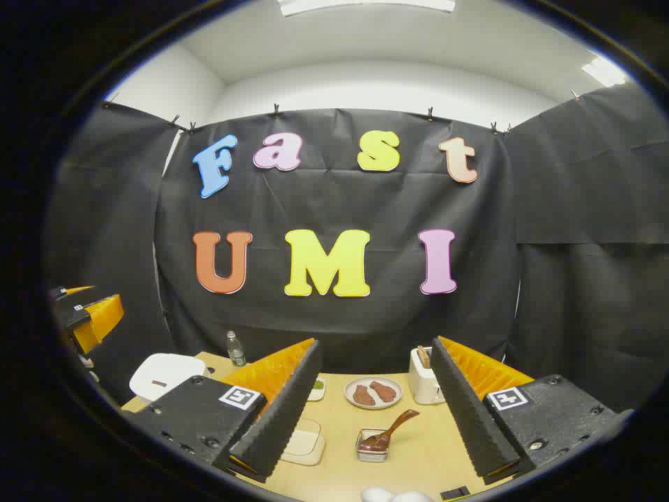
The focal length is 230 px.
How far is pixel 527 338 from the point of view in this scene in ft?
2.120

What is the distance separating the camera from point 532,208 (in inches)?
28.66

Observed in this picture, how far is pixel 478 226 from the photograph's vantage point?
2.876 feet

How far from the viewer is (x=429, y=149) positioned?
951 millimetres

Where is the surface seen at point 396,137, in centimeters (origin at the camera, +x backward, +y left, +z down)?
(-96.4, -28.4, -64.9)

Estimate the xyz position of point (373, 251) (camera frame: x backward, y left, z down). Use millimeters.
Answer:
(-915, -161, 2)

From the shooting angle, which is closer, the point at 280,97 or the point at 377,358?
the point at 377,358

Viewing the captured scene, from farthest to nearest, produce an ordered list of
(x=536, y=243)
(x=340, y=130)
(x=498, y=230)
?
(x=340, y=130) → (x=498, y=230) → (x=536, y=243)

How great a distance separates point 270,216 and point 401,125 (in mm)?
838

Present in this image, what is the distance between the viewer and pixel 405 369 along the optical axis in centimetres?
84.5

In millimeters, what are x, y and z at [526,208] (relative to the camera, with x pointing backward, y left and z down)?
(-765, -901, -243)

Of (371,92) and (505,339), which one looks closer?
(505,339)

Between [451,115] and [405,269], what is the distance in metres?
1.077

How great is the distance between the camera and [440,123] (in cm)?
96.9

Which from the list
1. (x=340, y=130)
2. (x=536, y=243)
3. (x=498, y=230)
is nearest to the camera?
(x=536, y=243)

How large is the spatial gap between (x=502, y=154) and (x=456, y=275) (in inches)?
33.31

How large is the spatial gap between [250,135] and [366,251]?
35.30 inches

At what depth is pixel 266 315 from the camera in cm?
89.5

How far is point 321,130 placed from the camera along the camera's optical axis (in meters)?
0.981

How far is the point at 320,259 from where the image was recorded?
0.924 metres

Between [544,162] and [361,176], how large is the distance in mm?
905

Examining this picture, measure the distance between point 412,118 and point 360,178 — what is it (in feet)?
1.772

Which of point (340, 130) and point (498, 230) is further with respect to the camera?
point (340, 130)
